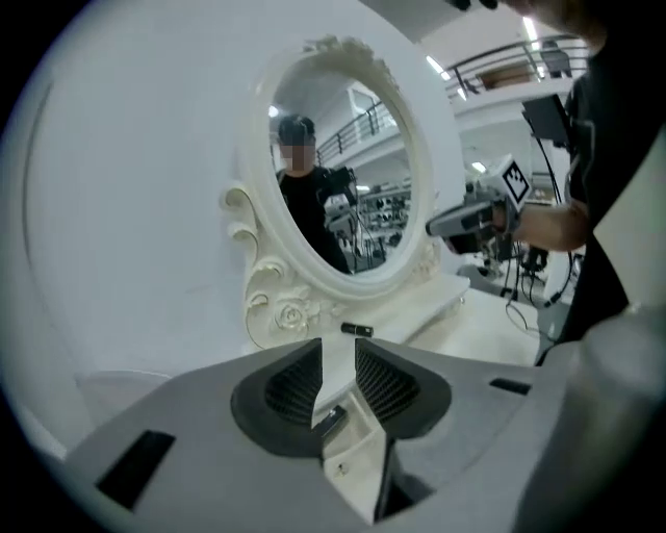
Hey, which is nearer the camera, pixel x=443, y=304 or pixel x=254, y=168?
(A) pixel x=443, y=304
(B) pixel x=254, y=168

(B)

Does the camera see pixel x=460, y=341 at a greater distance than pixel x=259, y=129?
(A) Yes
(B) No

(A)

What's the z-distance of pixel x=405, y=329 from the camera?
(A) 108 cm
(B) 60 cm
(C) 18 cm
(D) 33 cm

(D)

